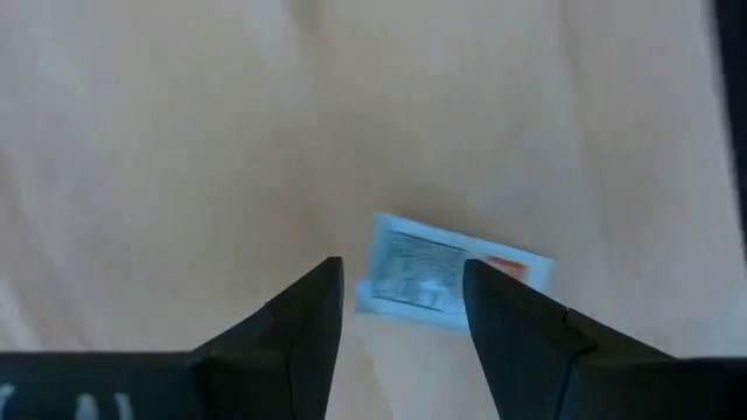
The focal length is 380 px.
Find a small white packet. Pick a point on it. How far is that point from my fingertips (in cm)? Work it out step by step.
Where the fingertips would meet: pixel (411, 279), depth ≈ 11.0 cm
Small white packet: pixel (411, 287), depth ≈ 11.5 cm
Ahead = object depth − fingertip depth = 11.5 − 11.0 = 0.5 cm
Right of the fingertips ≈ 0.0 cm
Down from the fingertips ≈ 0.4 cm
Total distance = √(ahead² + right² + down²) = √(0.5² + 0.0² + 0.4²) = 0.6 cm
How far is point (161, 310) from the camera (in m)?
0.108
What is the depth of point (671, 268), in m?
0.126
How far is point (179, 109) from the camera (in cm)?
10.0
